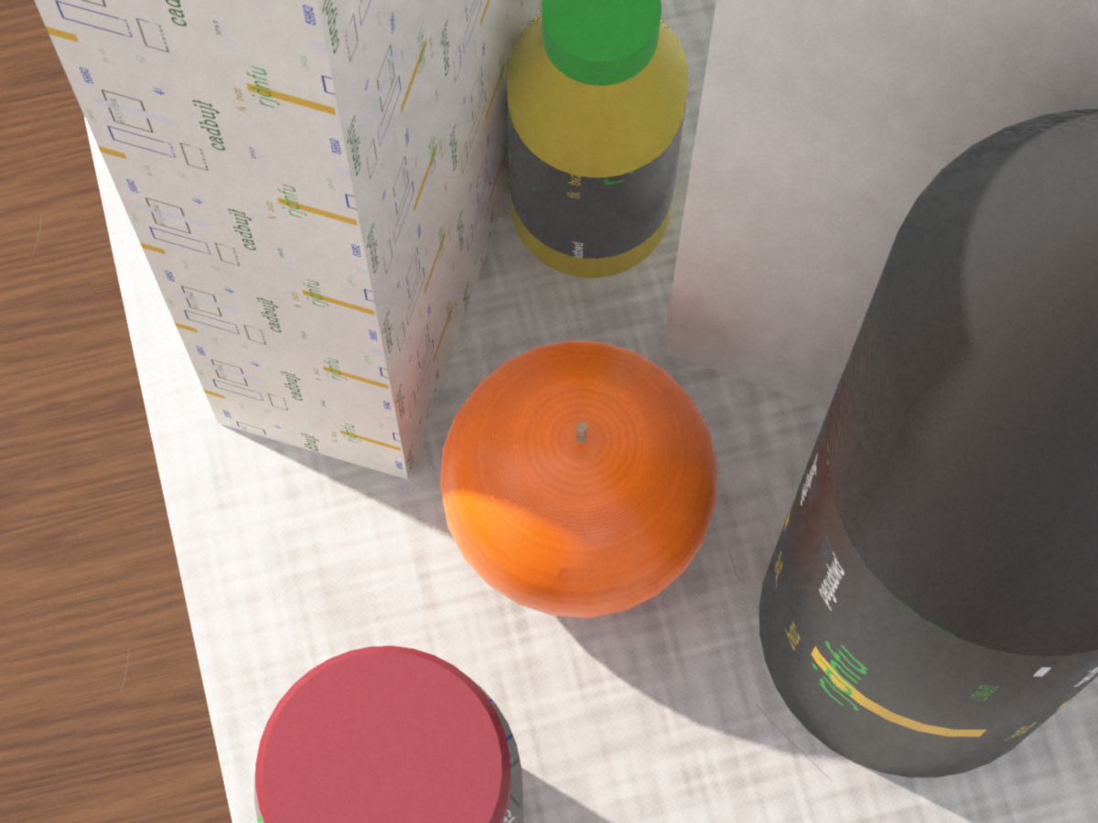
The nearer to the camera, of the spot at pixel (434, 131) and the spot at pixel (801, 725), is the spot at pixel (434, 131).
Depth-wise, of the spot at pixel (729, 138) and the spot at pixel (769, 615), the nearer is the spot at pixel (729, 138).
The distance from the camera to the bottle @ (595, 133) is 570 millimetres.
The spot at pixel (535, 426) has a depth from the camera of 567 millimetres.
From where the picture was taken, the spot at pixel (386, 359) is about 539 millimetres away.
